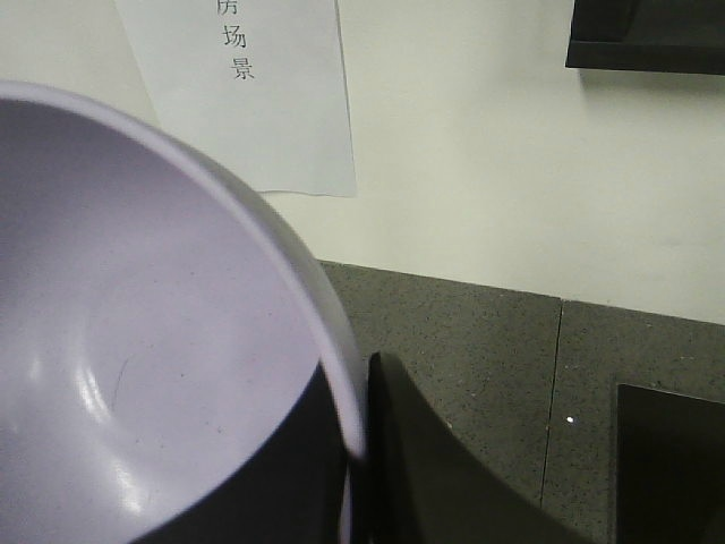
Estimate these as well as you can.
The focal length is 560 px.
### what is distance of the lavender bowl at (126, 341) to the camera
(in centimeters) Roughly is fine.
16

### Where along the depth axis is the spot at (39, 43), counting from the camera? (in centimeters) Roughly is fine.
64

### Tell me the distance between the lavender bowl at (126, 341) and the spot at (502, 366). (in centimeters) Roughly is fine.
48

### Can you tell me which is farther away, the spot at (144, 252) or the spot at (491, 526)?
spot at (144, 252)

### Need depth of the spot at (502, 366) from the camera. (in centimeters) Roughly is fine.
58

